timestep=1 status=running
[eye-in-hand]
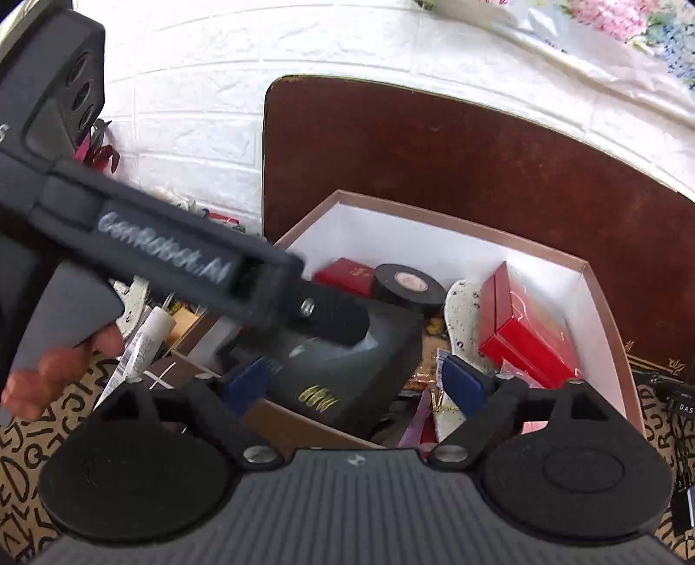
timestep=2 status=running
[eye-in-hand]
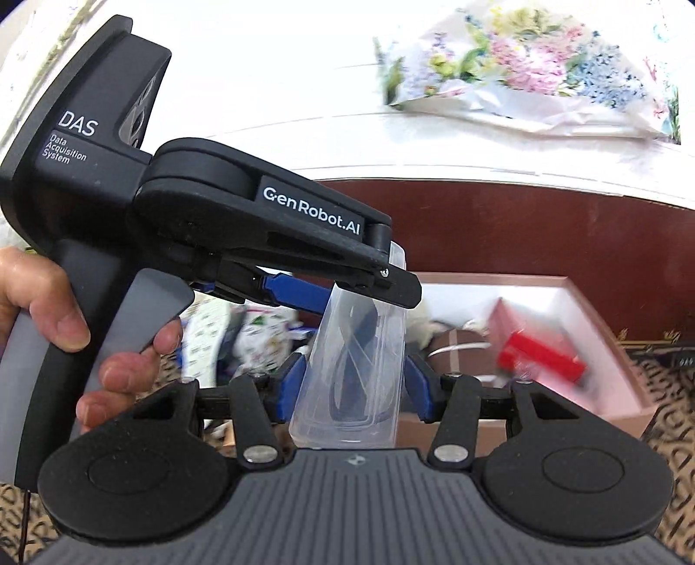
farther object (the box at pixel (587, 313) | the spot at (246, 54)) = the spot at (246, 54)
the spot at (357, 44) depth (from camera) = 15 inches
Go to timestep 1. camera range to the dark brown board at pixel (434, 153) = 13 inches
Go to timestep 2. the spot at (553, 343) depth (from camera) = 12 inches
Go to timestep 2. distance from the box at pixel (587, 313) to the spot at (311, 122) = 18 inches
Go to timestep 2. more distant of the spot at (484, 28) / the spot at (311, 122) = the spot at (311, 122)
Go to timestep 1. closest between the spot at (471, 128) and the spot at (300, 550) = the spot at (300, 550)
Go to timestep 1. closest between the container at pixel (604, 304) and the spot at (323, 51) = the container at pixel (604, 304)
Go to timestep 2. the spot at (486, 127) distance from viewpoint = 15 inches
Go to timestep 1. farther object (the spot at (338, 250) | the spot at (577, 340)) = the spot at (338, 250)
